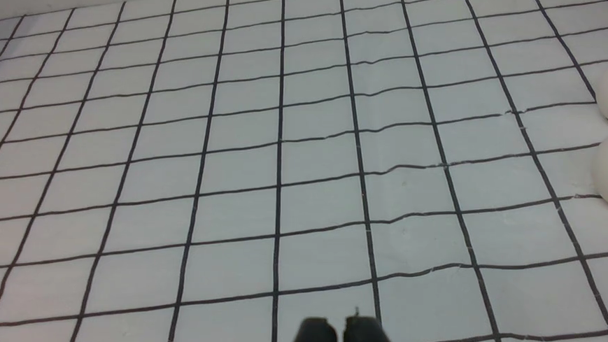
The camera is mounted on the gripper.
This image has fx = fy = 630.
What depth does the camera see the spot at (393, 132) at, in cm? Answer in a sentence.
In camera coordinates, the spot at (393, 132) has a depth of 35.5 centimetres.

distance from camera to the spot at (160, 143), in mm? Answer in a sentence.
The z-distance from the camera to the spot at (160, 143) is 381 millimetres.

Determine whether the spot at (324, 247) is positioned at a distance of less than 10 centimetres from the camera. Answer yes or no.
No

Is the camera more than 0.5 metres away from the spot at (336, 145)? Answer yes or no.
No

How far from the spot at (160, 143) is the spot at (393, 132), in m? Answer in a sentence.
Between the spot at (393, 132) and the spot at (160, 143), the distance is 0.138 metres.

